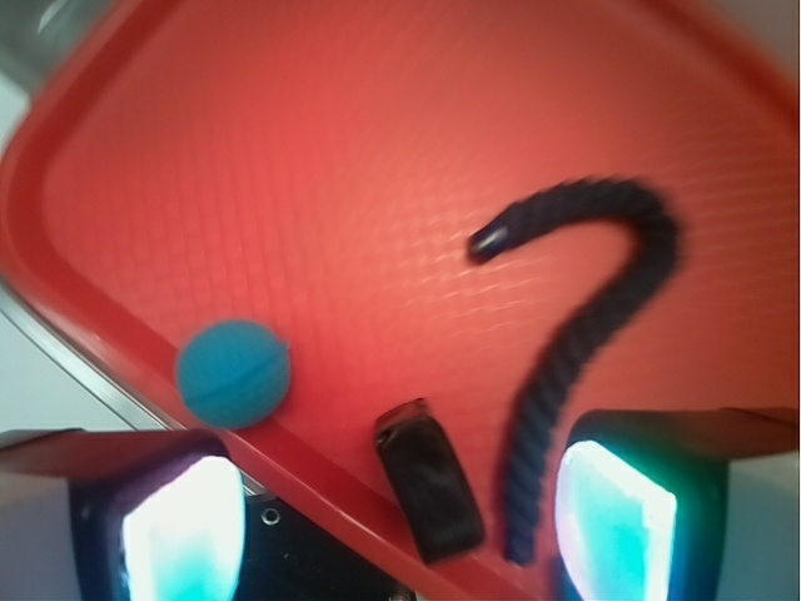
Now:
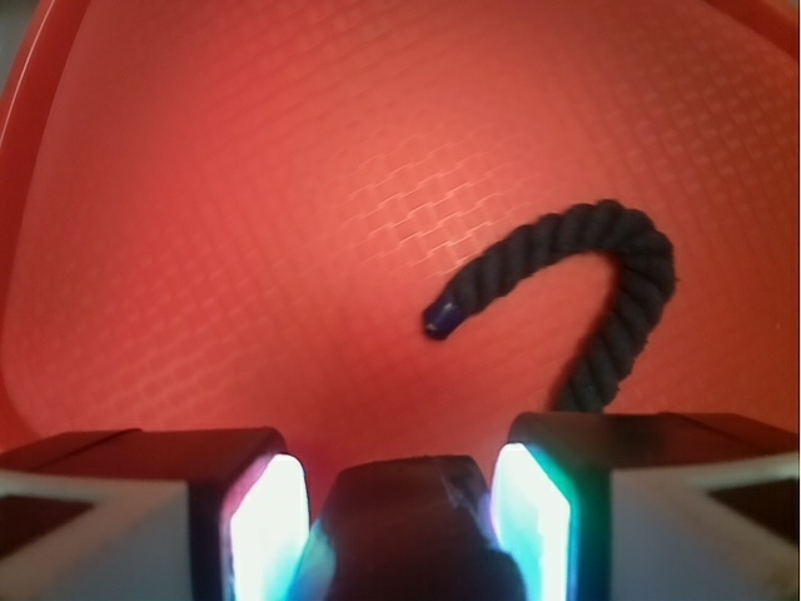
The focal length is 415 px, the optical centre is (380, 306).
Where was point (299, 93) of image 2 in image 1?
[414, 33]
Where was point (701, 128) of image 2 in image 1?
[720, 154]
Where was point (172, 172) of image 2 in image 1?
[289, 60]
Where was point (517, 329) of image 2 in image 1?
[546, 267]
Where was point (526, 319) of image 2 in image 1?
[555, 261]
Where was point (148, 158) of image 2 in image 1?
[272, 44]
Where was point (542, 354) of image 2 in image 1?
[562, 295]
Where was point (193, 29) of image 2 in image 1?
out of view
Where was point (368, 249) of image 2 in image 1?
[437, 167]
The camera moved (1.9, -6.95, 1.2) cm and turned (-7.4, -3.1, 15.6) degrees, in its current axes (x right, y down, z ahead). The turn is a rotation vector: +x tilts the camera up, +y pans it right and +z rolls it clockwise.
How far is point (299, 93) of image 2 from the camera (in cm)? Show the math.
In image 1: (414, 33)
Lens distortion: too large to triangulate
Depth by eye ≈ 15.9 cm
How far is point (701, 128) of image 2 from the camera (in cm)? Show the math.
In image 1: (720, 154)
Lens distortion: too large to triangulate
Depth by eye ≈ 15.2 cm
